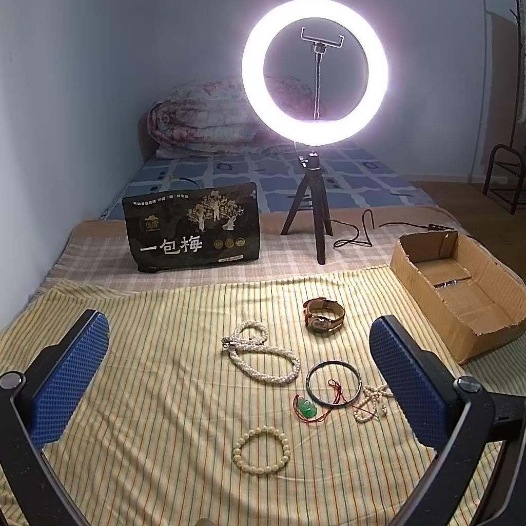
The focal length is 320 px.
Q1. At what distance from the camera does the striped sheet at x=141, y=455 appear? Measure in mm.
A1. The striped sheet at x=141, y=455 has a depth from the camera of 265 millimeters.

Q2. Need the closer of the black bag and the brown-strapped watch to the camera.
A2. Measured from the camera, the closer of the black bag and the brown-strapped watch is the brown-strapped watch.

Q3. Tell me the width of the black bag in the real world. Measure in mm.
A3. Side to side, the width of the black bag is about 139 millimeters.

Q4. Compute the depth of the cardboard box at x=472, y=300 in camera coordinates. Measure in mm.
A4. Relative to the camera, the cardboard box at x=472, y=300 sits at a depth of 431 millimeters.

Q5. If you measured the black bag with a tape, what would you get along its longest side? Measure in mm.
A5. End to end, the black bag spans about 238 millimeters.

